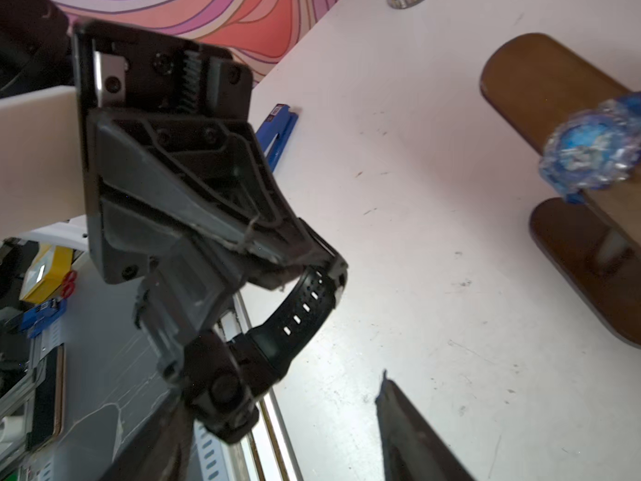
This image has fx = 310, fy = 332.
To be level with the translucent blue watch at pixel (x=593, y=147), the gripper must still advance 9.9 cm.
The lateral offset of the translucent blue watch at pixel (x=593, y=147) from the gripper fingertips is 15.9 cm to the right.
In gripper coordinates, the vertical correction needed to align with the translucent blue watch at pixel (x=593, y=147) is 4.8 cm up.
